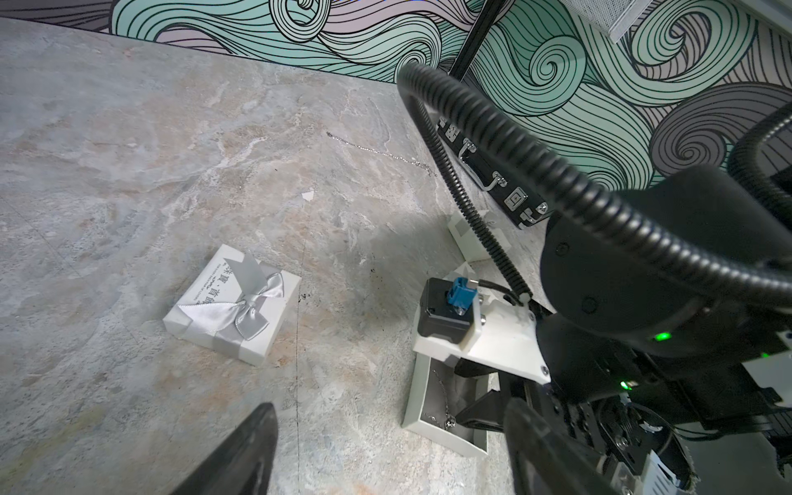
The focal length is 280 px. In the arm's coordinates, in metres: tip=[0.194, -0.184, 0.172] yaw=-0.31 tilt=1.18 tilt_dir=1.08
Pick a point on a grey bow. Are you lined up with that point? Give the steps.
Grey bow: pixel (260, 281)
Spot straight below the gripper: (303, 454)
Offset right in the image ≈ -0.065 m
Offset up in the image ≈ 0.107 m
Image right, in the arm's axes = (cos(yaw), sin(yaw)) = (cos(-0.31), sin(-0.31)) = (0.952, -0.305)
Image up, in the arm's axes = (-sin(yaw), cos(yaw)) = (0.305, 0.952)
Move = offset right × image right + offset up × image up = -0.065 × (0.952, -0.305) + 0.107 × (0.305, 0.952) = (-0.029, 0.122) m
New position = tip + move = (0.194, -0.184) + (-0.029, 0.122) = (0.165, -0.062) m
Distance to move = √((-0.029)² + 0.122²) = 0.125 m
Lined up (within 0.02 m)? 0.125 ≥ 0.02, so no
